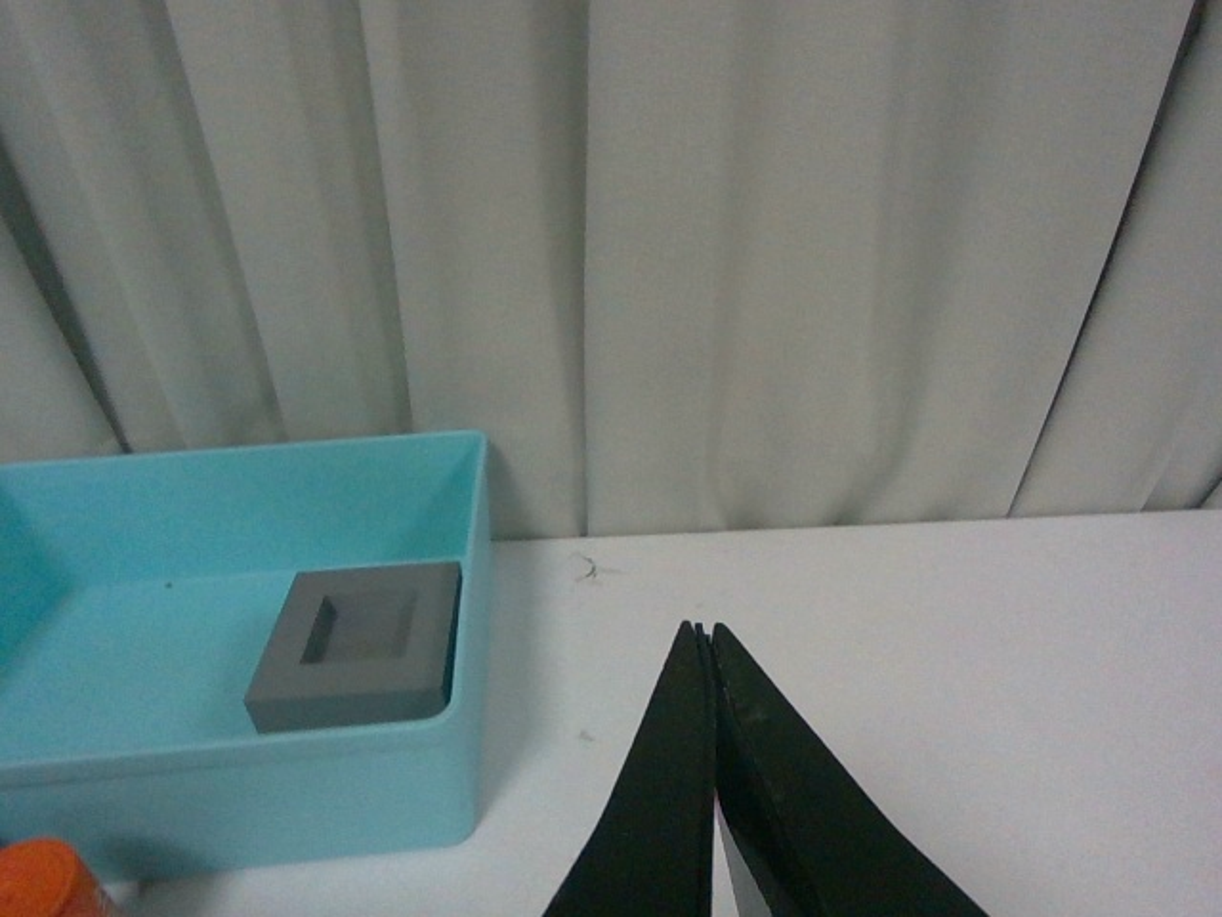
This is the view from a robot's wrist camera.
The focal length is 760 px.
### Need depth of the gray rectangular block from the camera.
38.5 centimeters from the camera.

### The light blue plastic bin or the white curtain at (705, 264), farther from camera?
The farther one is the light blue plastic bin.

